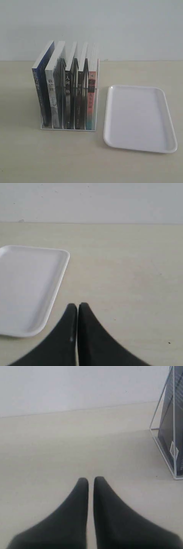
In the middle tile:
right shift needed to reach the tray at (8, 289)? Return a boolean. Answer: False
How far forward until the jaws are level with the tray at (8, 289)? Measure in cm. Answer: 24.2
